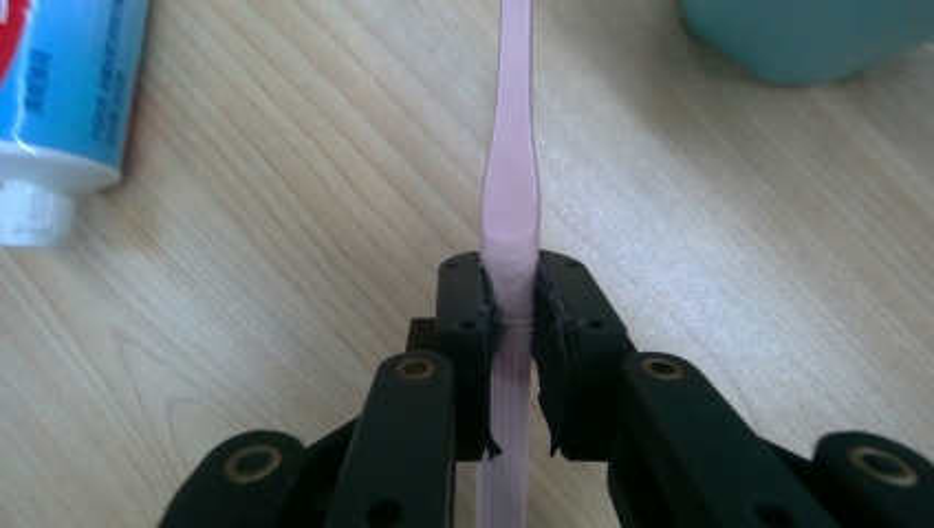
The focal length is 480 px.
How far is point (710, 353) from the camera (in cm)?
14.4
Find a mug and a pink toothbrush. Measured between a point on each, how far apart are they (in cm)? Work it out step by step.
Mug: at (805, 36), depth ≈ 11.2 cm
Pink toothbrush: at (507, 166), depth ≈ 8.7 cm
Difference in the image plane ≈ 8.1 cm
Depth difference = 11.2 - 8.7 = 2.5 cm
Straight-line distance = √(difference in the image plane² + depth difference²) = √(8.1² + 2.5²) = 8.5 cm
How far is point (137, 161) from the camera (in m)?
0.161
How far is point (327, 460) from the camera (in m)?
0.063
